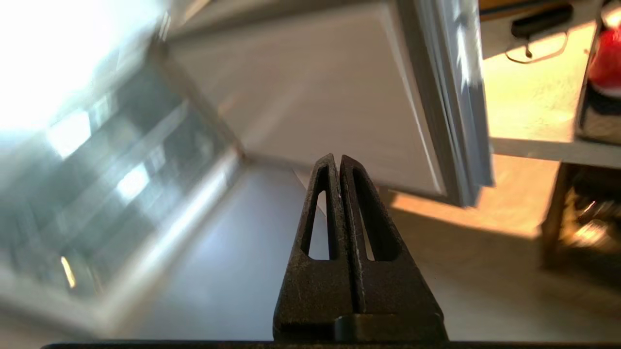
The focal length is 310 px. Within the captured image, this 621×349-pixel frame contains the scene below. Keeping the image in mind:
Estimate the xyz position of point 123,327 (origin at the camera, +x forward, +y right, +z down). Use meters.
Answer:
(0.684, -0.415, 0.340)

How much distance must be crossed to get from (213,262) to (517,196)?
122.1 cm

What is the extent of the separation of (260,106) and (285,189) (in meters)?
0.395

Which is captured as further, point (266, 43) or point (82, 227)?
point (82, 227)

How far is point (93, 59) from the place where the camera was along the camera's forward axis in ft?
1.799

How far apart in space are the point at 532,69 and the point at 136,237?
0.916m

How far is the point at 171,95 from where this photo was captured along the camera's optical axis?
751 mm

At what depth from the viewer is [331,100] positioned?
44.2 centimetres

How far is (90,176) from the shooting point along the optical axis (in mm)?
662

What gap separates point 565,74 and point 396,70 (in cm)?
38.2

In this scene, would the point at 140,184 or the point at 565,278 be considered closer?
the point at 140,184

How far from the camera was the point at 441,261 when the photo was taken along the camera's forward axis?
126.6 centimetres

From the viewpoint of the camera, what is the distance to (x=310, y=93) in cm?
45.5

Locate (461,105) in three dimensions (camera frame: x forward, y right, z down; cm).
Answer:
(36.4, 17.4, -7.9)

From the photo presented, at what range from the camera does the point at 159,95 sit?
0.731 m

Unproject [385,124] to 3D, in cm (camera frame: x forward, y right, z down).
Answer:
(42.1, 9.9, -6.6)

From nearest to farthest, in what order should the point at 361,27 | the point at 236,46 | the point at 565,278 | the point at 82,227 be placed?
the point at 361,27
the point at 236,46
the point at 82,227
the point at 565,278

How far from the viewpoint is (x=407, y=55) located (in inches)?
12.89

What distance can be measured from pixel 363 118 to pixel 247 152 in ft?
1.507

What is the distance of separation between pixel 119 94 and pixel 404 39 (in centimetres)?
62.8

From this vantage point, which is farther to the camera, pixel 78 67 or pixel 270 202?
pixel 270 202

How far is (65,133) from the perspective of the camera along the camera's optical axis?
621 millimetres

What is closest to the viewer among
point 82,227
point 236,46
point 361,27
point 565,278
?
point 361,27
